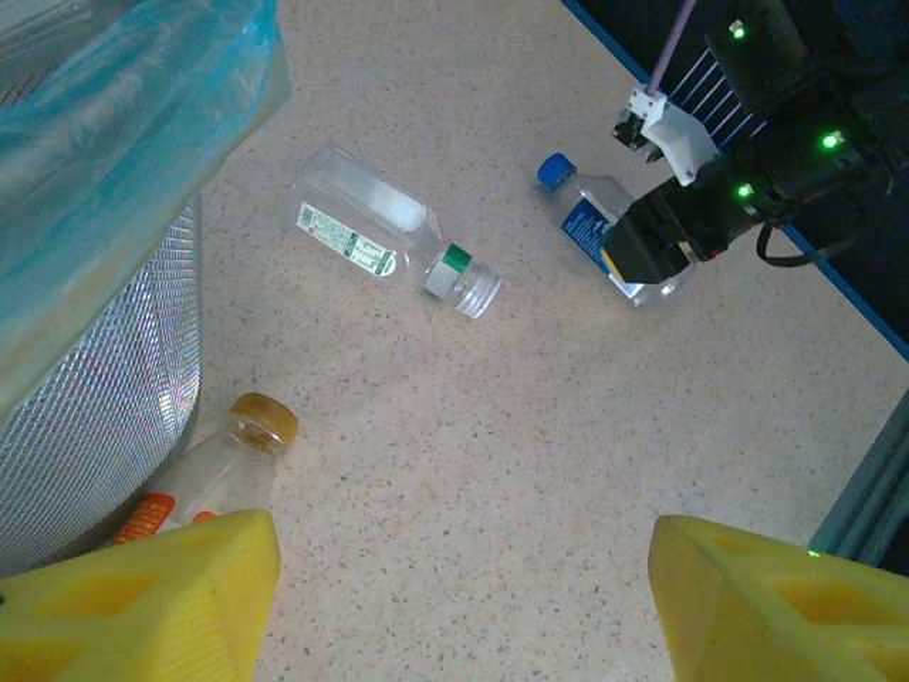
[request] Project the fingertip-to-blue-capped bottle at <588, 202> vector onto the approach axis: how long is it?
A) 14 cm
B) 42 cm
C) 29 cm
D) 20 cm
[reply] B
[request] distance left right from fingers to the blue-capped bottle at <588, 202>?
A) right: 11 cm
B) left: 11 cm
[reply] A
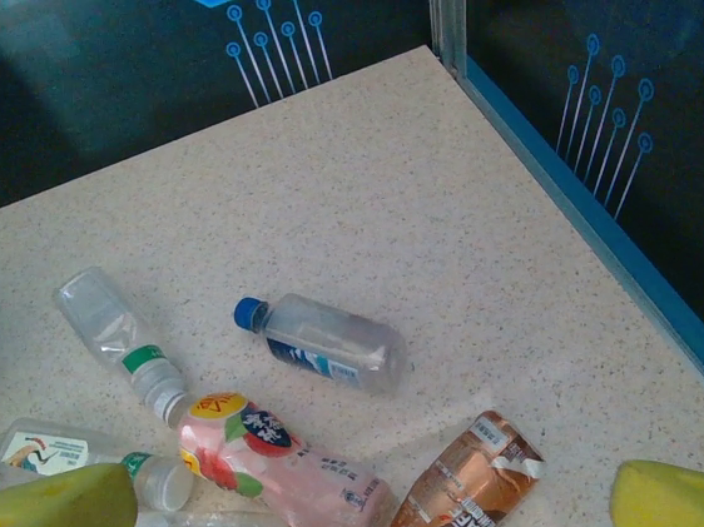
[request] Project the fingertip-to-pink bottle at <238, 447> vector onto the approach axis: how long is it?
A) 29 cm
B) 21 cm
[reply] B
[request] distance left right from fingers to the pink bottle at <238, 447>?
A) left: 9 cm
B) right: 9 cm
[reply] A
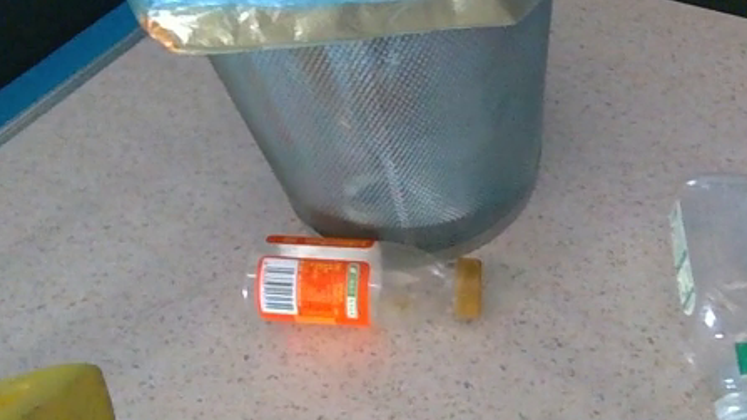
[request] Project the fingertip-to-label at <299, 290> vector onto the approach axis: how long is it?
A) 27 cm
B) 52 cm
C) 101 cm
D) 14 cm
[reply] A
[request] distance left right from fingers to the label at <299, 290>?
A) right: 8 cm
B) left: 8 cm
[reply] B
